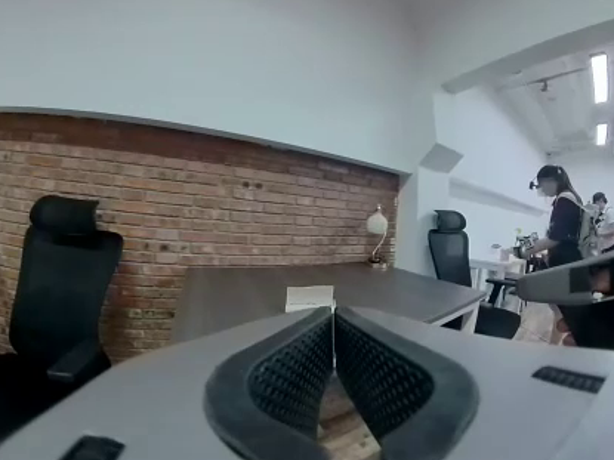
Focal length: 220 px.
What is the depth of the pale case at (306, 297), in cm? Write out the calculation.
Actual span ≈ 16.8 cm
Edges: (285, 299), (334, 296)
Span in the image = √((334 − 285)² + (299 − 296)²) = 49 px
Depth = focal length × actual span ÷ span in the image = 220 × 16.8 ÷ 49 = 75.4 cm
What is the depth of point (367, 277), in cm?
114.1
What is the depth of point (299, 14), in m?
1.167
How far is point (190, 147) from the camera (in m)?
0.994
